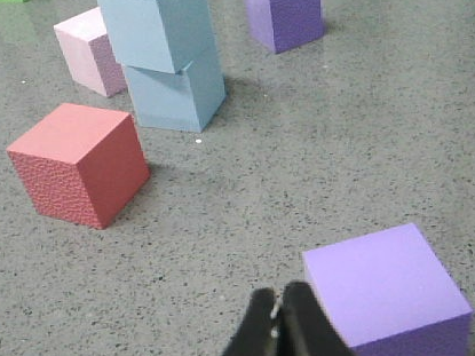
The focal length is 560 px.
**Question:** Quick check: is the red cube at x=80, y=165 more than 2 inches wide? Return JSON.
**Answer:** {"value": true}

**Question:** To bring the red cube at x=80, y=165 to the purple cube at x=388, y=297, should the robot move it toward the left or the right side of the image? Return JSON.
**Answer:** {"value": "right"}

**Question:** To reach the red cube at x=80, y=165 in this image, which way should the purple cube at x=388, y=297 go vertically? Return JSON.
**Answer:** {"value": "up"}

